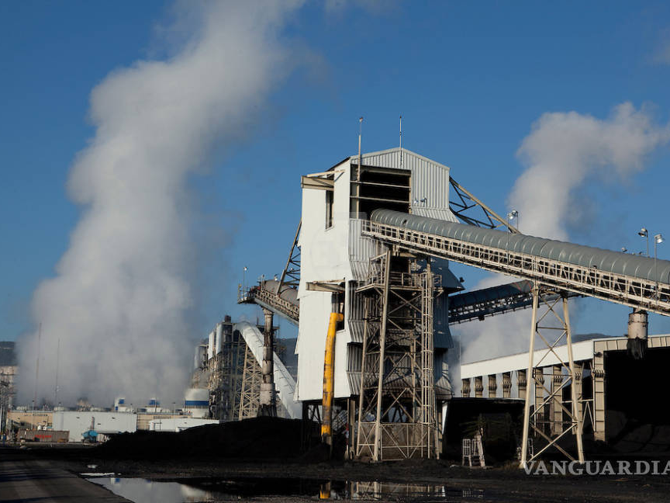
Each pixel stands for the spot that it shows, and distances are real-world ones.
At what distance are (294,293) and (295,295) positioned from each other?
25 centimetres

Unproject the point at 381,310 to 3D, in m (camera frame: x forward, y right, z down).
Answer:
(47.65, 2.89, 3.61)

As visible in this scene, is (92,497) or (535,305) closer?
(92,497)

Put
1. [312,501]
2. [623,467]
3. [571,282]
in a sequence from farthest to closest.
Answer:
1. [623,467]
2. [571,282]
3. [312,501]

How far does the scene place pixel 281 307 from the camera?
69.2m

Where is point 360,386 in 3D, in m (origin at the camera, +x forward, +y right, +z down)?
(47.95, 1.61, 8.33)

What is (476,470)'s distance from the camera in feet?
130

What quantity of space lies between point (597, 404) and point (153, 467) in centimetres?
3049

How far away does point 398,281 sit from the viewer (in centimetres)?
4835

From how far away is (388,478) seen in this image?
3543cm

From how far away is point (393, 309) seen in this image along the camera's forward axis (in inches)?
1925

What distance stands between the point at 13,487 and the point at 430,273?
2605 centimetres

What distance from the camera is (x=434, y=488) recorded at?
29645 millimetres

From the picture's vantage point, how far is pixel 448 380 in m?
49.8

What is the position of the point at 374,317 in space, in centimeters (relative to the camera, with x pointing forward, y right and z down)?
(4809, 248, 412)

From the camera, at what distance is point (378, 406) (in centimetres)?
4537

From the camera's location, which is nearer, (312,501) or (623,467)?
(312,501)

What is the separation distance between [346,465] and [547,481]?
50.2ft

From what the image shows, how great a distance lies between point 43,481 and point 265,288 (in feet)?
131

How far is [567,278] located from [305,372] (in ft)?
78.2

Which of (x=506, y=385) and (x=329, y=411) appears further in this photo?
(x=506, y=385)

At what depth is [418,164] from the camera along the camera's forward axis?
168ft

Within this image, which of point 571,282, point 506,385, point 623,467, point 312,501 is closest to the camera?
point 312,501
